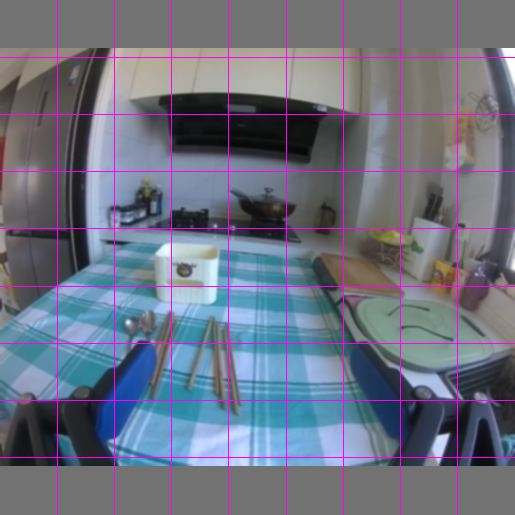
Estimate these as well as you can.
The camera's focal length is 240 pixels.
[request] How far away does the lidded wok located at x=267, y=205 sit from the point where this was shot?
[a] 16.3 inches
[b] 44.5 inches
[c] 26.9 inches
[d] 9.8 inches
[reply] [b] 44.5 inches
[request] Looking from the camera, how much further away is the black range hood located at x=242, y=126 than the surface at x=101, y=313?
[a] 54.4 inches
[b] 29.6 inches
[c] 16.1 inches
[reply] [b] 29.6 inches
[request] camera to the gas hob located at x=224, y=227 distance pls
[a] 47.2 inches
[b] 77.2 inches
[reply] [a] 47.2 inches
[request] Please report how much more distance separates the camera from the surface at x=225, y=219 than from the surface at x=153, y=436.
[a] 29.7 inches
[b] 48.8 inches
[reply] [b] 48.8 inches
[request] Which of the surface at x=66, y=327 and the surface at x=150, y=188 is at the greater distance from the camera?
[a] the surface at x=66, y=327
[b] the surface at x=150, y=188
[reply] [b] the surface at x=150, y=188
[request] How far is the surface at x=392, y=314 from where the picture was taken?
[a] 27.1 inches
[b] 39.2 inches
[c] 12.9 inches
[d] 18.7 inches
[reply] [d] 18.7 inches
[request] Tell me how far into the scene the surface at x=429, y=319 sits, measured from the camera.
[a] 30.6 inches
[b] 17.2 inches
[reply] [b] 17.2 inches
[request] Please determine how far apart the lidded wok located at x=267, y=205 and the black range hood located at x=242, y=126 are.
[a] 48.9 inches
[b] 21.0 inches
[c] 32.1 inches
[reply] [b] 21.0 inches
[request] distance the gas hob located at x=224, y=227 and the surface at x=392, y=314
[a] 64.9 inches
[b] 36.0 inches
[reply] [b] 36.0 inches
